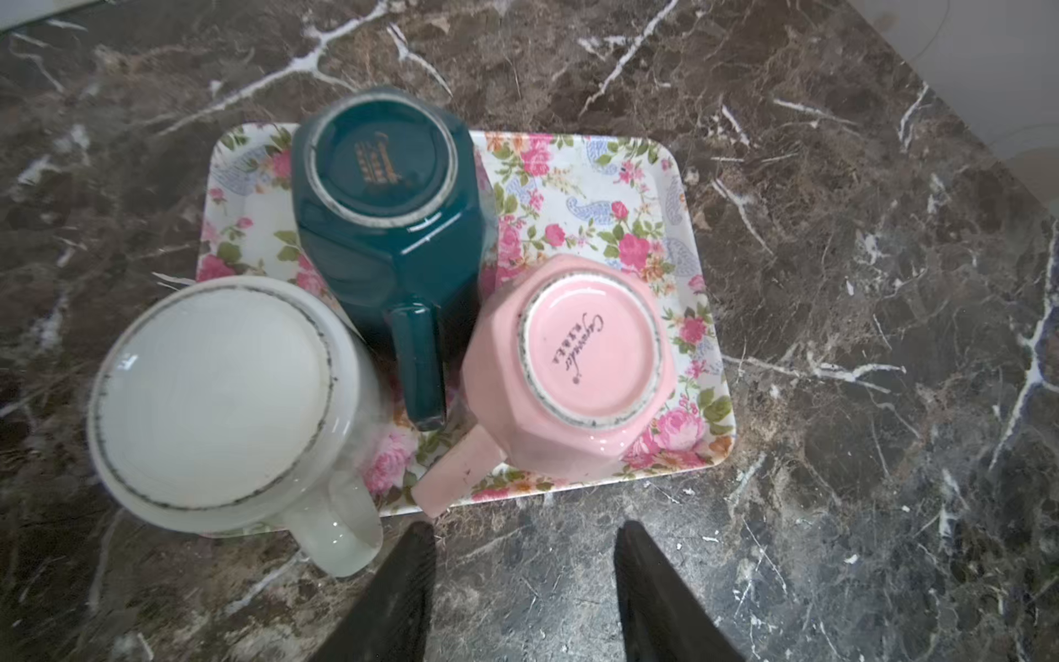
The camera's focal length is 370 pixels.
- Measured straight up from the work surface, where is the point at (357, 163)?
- Around 11.6 centimetres
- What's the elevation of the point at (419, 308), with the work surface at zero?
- Around 8.7 centimetres
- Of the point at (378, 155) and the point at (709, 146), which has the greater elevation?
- The point at (378, 155)
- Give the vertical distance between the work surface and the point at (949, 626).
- Around 0.0 centimetres
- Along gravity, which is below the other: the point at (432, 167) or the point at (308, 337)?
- The point at (308, 337)
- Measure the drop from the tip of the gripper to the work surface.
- Around 12.0 centimetres
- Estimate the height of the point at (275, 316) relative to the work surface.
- Around 8.5 centimetres
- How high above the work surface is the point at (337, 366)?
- Around 8.4 centimetres
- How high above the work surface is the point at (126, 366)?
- Around 8.5 centimetres
